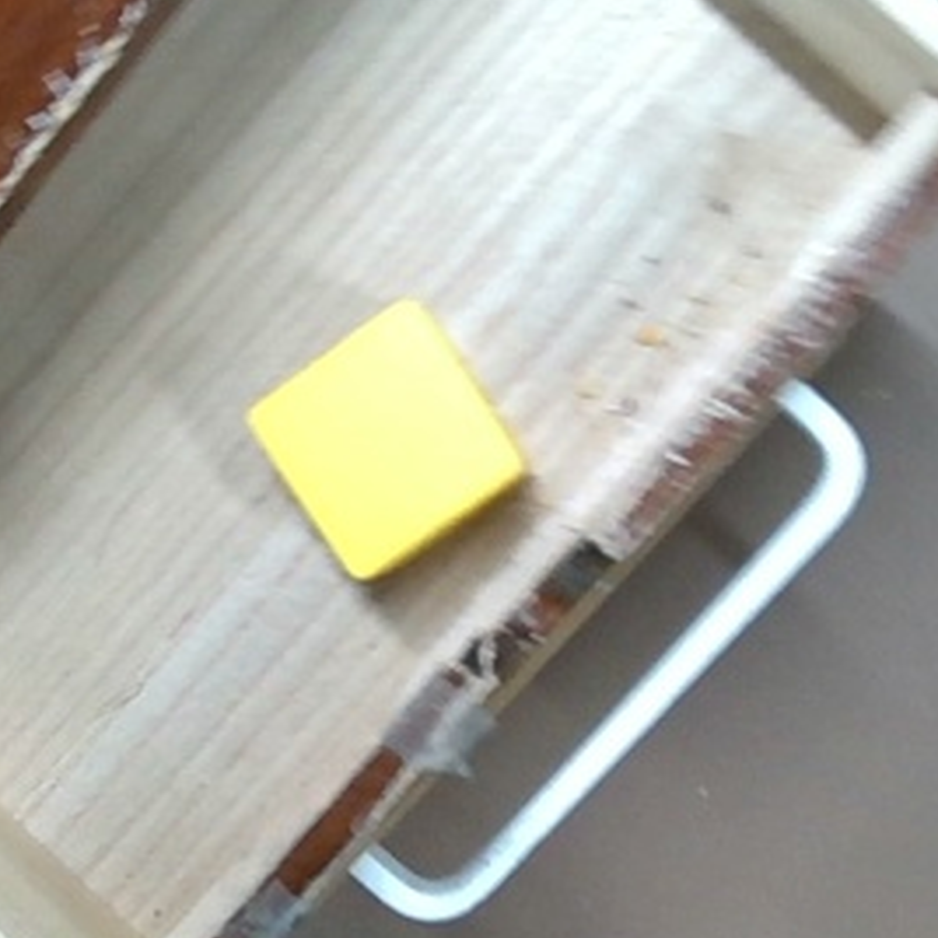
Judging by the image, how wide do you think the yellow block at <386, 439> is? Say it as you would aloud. Five centimetres
